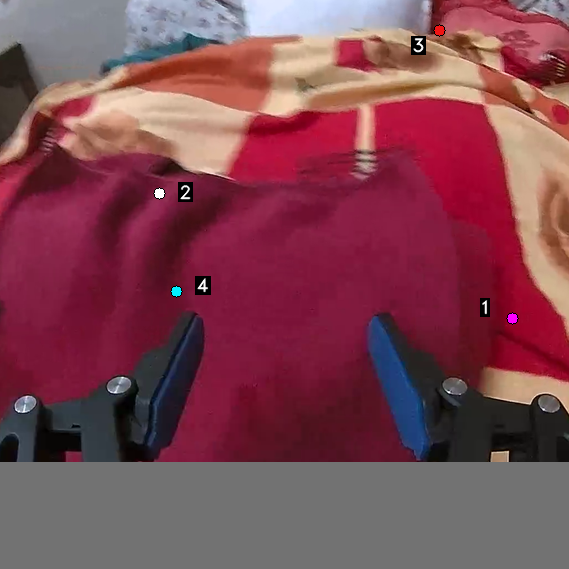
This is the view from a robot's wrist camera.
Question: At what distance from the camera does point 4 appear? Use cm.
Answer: 17.8 cm

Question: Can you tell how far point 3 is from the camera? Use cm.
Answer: 55.5 cm

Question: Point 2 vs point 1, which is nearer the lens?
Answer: point 1

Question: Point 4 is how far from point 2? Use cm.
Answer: 7.4 cm

